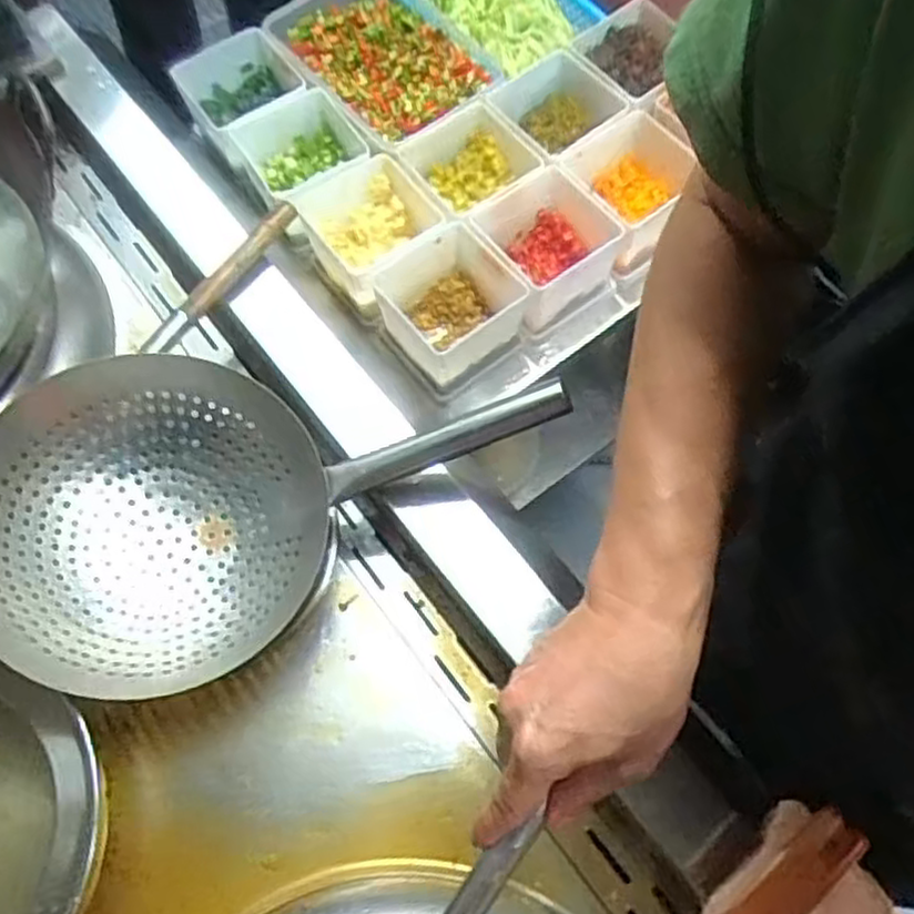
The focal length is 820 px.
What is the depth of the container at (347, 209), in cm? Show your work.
Opposite edges: (291, 199), (372, 286)
Actual size ≈ 12.3 cm
Size in pixels = √((372 - 291)² + (286 - 199)²) = 119 px
Distance from the camera = focal length × actual size / size in pixels = 820 × 12.3 / 119 = 84.8 cm
